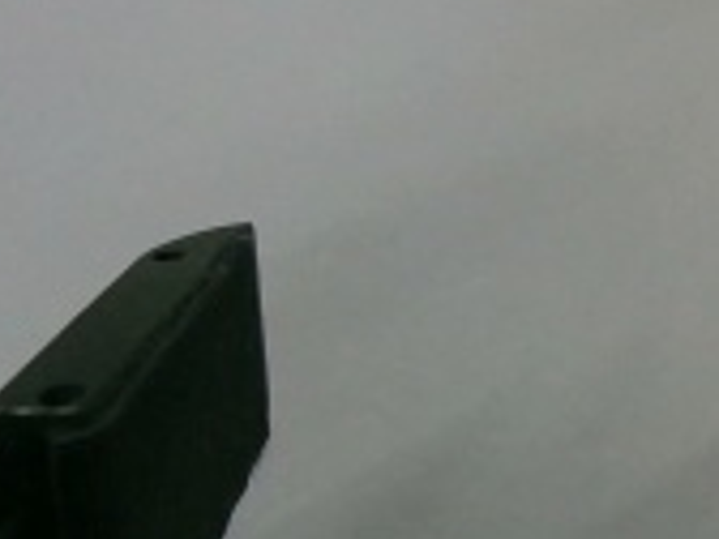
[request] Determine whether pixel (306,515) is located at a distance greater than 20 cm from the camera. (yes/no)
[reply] no
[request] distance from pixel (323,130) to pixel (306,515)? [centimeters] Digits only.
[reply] 6.7
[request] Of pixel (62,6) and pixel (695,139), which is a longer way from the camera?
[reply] pixel (62,6)
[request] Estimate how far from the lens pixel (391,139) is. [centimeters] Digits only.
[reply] 16.2
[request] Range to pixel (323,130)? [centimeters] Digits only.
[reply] 16.5
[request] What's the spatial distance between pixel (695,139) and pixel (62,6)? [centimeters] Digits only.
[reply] 12.6
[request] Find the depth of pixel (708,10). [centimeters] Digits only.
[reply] 16.7
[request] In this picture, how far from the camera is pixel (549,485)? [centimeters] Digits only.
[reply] 12.5
